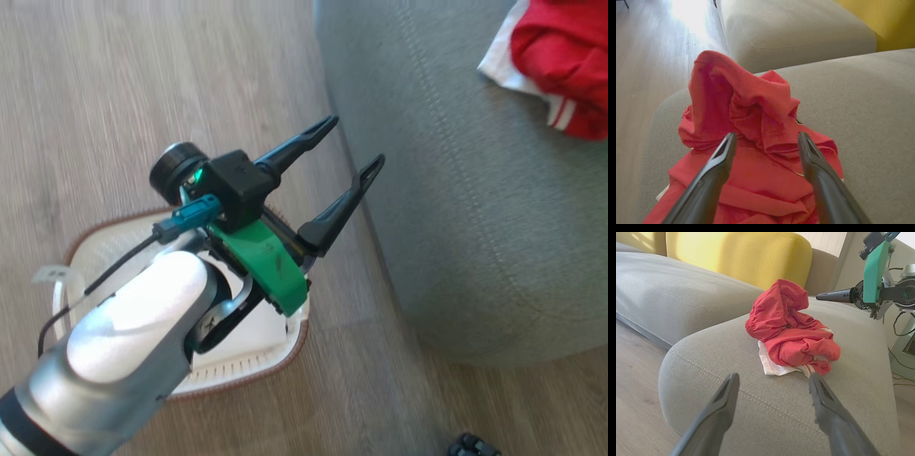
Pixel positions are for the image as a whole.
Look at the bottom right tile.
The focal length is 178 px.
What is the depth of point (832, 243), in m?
1.12
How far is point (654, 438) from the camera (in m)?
0.54
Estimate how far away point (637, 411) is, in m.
0.60
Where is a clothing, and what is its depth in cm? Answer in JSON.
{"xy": [790, 333], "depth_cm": 36.7}
